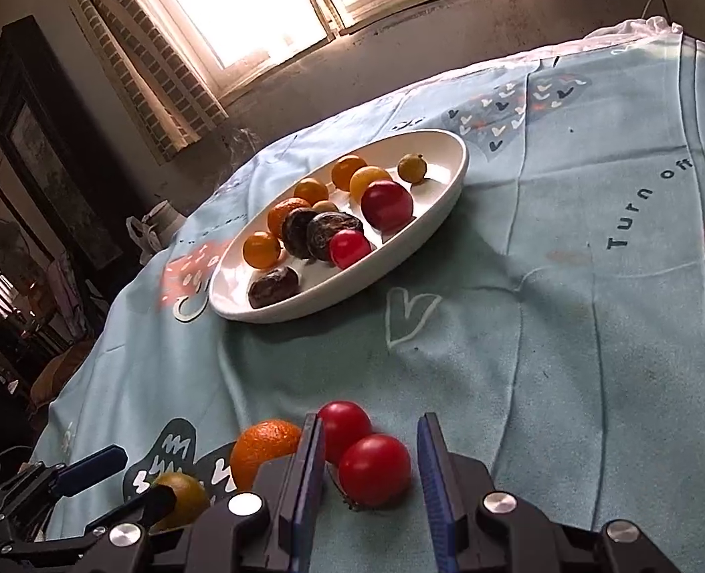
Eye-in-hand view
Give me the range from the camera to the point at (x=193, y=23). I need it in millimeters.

1198 millimeters

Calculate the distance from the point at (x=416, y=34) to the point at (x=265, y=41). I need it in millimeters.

482 millimeters

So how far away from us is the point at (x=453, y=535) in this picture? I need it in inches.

2.7 inches

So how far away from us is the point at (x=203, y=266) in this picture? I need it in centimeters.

47.2 centimeters

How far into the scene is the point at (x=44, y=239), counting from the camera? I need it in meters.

1.776 meters

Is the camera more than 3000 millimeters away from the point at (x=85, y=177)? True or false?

false

